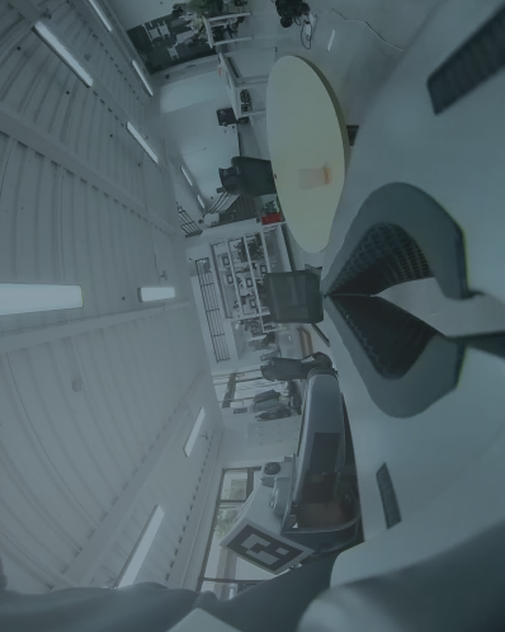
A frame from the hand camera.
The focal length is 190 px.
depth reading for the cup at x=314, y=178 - 0.59 meters
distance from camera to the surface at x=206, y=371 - 4.91 meters
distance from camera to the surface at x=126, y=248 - 2.62 meters
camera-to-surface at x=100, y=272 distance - 1.99 meters
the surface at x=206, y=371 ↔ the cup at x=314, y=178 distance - 4.96 meters
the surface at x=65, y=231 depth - 1.40 meters
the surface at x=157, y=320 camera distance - 3.40 meters
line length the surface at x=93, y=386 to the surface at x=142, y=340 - 1.22 meters
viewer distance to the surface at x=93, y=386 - 1.63 meters
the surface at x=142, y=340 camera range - 2.78 meters
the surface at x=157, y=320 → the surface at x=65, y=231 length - 2.25 meters
